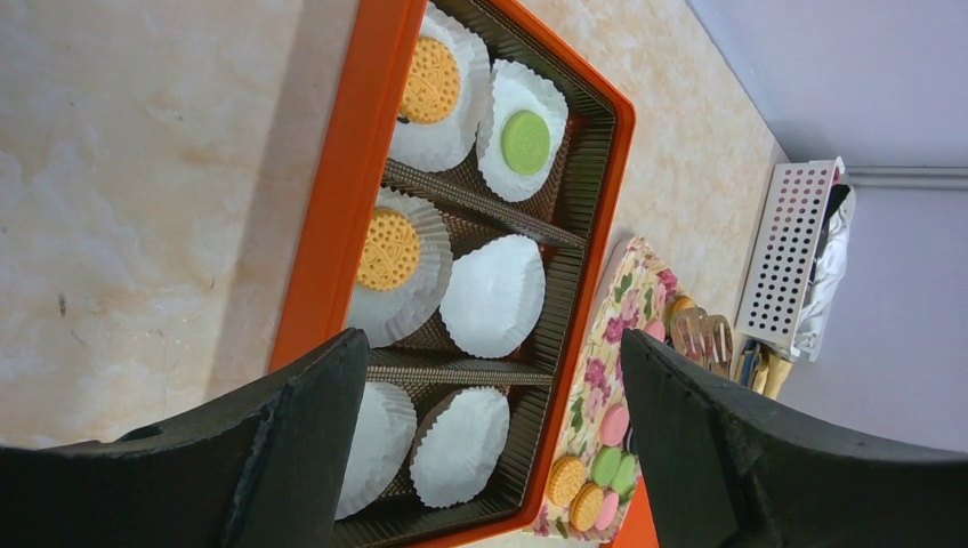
(1) Should the gripper head right in the camera's view if it wants to get sideways closer to the orange cookie at x=566, y=480?
Solution: yes
(2) Turn this photo upside down. Is the orange cookie at x=566, y=480 then to the right or left of the gripper?
Solution: left
